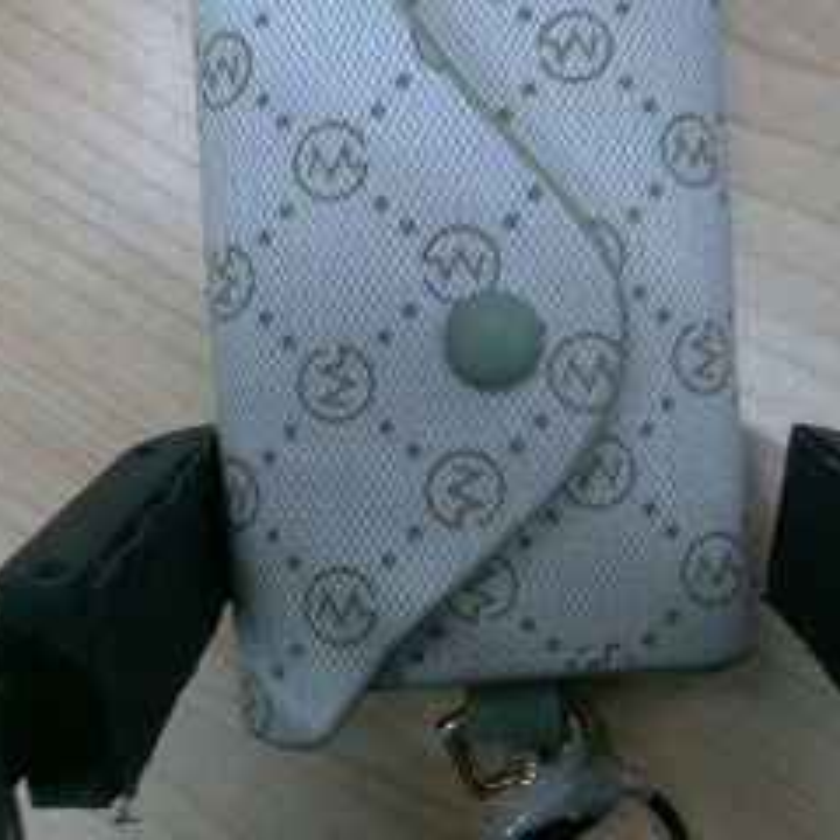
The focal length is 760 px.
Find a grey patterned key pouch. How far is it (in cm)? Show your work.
Location: (467, 148)
Endpoints: (219, 376), (729, 349)
Span in the image = √((729 - 219)² + (376 - 349)²) = 511 px
Real span ≈ 5.4 cm
Distance = focal length × real span / span in the image = 760 × 5.4 / 511 = 8.0 cm
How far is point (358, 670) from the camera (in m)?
0.086
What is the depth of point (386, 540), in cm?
8.5
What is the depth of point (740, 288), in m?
0.106
